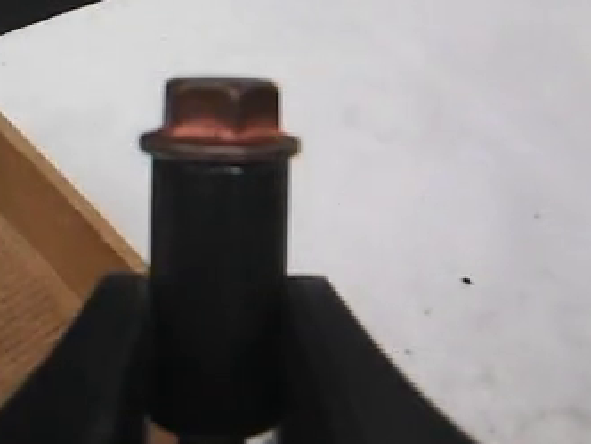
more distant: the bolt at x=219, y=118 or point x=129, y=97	point x=129, y=97
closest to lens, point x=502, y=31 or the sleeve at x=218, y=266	sleeve at x=218, y=266
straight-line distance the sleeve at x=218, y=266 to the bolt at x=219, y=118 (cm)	1.8
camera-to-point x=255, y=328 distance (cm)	11.0
